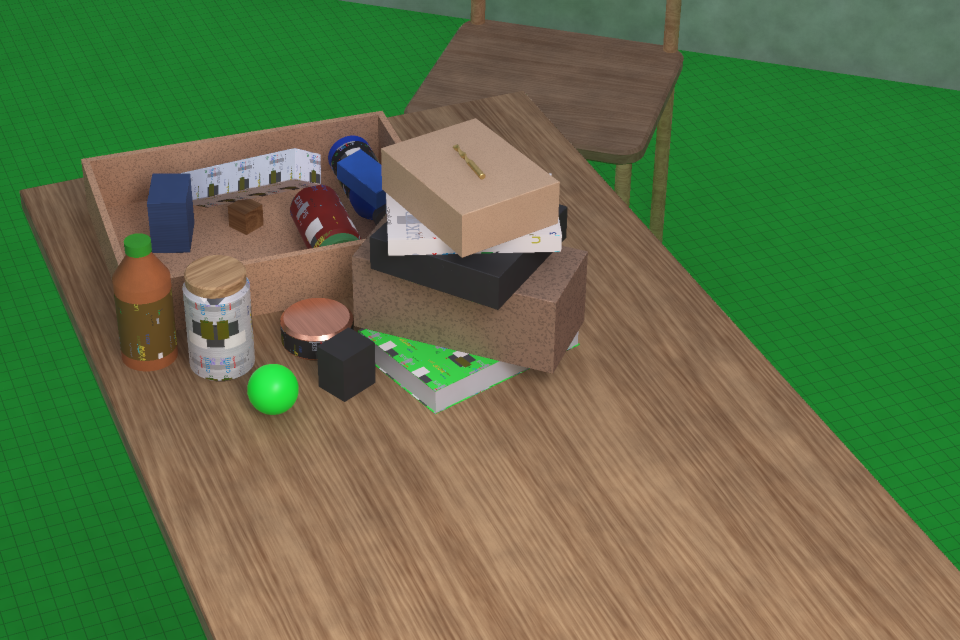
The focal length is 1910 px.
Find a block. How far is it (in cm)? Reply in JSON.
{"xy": [171, 213], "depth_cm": 234.8}
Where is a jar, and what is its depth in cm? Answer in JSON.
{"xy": [218, 318], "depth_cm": 211.6}
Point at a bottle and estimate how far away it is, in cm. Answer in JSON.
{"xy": [144, 307], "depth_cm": 213.7}
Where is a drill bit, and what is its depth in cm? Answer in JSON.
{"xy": [470, 162], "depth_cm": 207.6}
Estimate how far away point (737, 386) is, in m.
2.18
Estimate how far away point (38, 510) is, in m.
3.22
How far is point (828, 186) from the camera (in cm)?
409.4
